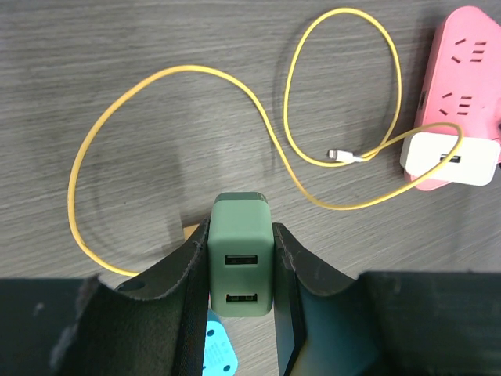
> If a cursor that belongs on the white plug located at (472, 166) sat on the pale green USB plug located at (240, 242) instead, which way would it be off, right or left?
left
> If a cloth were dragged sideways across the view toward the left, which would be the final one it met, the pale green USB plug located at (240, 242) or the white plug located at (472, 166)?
the pale green USB plug
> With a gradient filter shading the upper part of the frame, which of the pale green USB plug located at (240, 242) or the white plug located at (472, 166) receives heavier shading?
the white plug
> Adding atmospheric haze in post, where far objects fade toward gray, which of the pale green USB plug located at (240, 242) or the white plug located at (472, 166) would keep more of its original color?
the pale green USB plug
